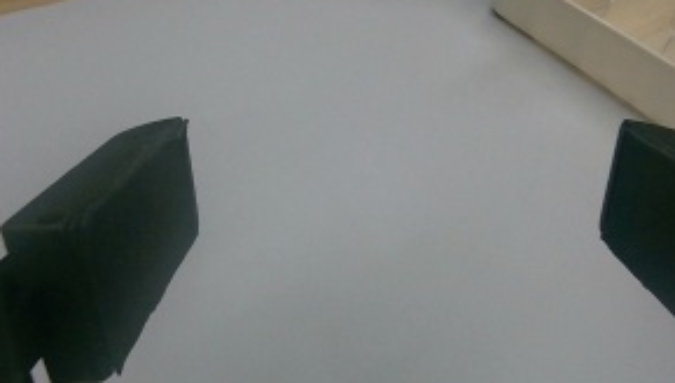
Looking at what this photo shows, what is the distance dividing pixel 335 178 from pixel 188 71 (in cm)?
14.2

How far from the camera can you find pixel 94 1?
413mm

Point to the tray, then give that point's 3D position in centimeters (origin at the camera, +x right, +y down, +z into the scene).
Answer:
(624, 54), at (20.2, -9.6, 33.9)

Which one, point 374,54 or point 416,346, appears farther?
point 374,54

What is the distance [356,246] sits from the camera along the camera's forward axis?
277 mm

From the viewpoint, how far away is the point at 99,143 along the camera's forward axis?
31.3 cm

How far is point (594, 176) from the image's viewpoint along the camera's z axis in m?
0.320

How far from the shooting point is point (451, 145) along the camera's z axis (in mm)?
330

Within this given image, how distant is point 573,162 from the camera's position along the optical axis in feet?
1.073

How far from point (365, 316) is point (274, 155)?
118mm

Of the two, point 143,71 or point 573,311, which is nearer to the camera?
point 573,311

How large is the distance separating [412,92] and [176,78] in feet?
0.547

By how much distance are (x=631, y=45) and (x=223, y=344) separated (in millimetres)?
320

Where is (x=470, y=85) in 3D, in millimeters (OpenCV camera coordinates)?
(101, -80, 374)

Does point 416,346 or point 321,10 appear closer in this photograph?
point 416,346

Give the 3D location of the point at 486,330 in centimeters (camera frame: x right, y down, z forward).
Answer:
(7.4, 6.9, 24.9)

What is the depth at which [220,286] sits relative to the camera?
0.258 m

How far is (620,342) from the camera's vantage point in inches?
9.76
